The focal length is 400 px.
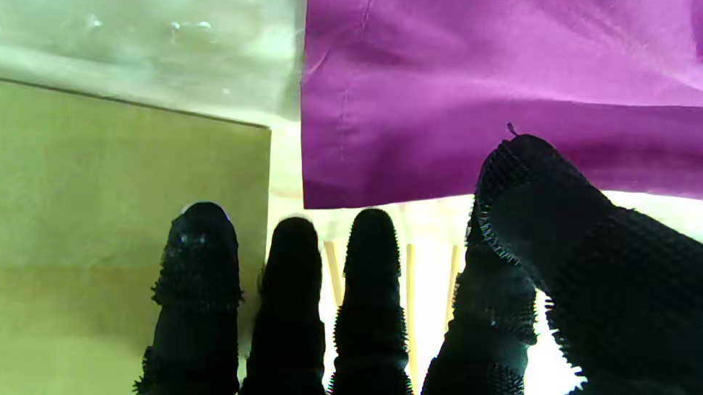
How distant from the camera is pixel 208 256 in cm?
9.9

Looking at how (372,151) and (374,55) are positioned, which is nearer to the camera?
(374,55)

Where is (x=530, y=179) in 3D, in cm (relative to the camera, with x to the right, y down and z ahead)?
(3.6, -0.4, 7.9)

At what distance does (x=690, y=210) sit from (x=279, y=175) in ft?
1.141

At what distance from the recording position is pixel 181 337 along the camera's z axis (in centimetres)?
9.4

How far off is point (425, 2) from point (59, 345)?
0.430 feet

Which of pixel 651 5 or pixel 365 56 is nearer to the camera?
pixel 651 5

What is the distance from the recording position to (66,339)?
4.37 inches

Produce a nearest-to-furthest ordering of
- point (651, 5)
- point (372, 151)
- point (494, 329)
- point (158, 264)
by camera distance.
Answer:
point (651, 5) → point (494, 329) → point (158, 264) → point (372, 151)

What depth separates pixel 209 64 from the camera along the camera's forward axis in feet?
0.381

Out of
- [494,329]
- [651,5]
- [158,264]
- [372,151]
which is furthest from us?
[372,151]

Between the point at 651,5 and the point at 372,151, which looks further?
the point at 372,151

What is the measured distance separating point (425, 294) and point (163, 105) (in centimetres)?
37.6

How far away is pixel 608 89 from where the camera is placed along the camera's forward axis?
12.0 cm

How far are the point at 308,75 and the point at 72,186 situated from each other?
7.8cm

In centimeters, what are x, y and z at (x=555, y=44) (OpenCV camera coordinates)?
(5.5, -4.1, 10.4)

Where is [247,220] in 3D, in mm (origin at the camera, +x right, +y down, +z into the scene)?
(-37, 8, 144)

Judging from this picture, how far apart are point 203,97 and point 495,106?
99 mm

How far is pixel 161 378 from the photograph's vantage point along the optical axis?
91mm

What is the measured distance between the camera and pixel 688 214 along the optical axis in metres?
0.344

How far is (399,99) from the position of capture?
13.0cm

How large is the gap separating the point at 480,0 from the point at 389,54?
27mm

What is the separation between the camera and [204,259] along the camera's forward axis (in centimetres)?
9.9
